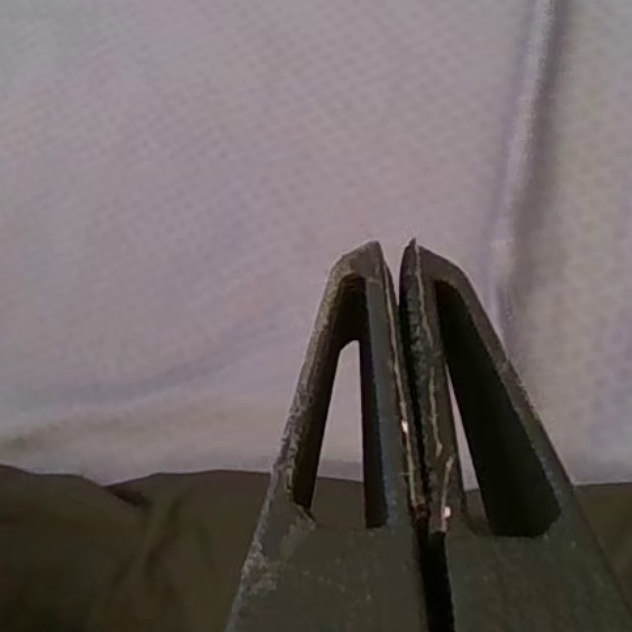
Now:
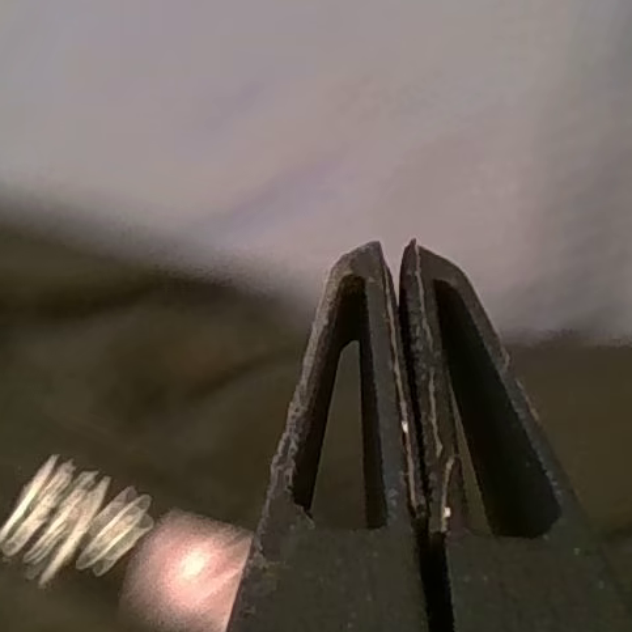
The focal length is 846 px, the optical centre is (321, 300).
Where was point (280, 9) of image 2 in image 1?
[245, 186]
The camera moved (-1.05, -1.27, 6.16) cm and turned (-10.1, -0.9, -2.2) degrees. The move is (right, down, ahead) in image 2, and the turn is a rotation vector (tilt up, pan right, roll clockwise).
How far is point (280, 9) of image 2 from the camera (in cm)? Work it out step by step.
In image 1: (245, 186)
Lens distortion: small
With the camera's turn undone = (245, 186) rotated by (10.1, 0.9, 2.2) degrees = (263, 26)
Shift in x = 263 - 280 = -17 px
Pixels from centre = 263 - 321 = -58 px
Depth = (focal length * move right - pixels from centre * move ahead) / shift = (846 * (-1.05) - (-58) * 6.16) / (-17) = (-888.3 - (-357.28)) / (-17) = -531.02 / (-17) = 31.2 cm
